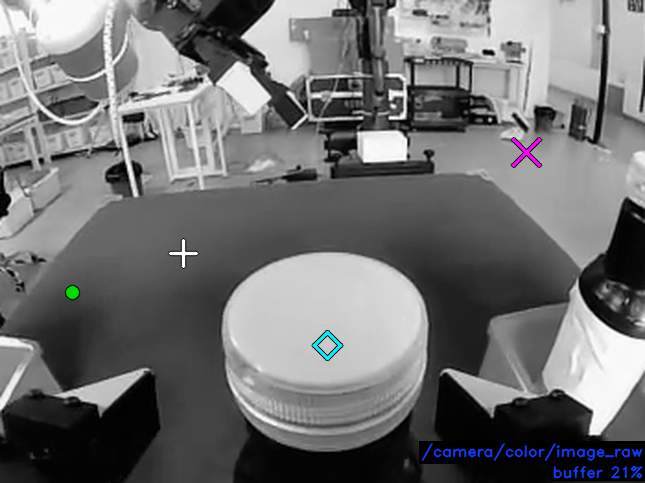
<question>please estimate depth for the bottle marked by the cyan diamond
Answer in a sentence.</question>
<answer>The distance from the camera to the bottle marked by the cyan diamond is 0.06 m.</answer>
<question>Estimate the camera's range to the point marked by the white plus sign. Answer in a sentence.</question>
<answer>The point marked by the white plus sign lies at roughly 0.47 m from the camera.</answer>
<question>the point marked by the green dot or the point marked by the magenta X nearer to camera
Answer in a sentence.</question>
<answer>Of the point marked by the green dot and the point marked by the magenta X, the camera is closer to the point marked by the green dot.</answer>
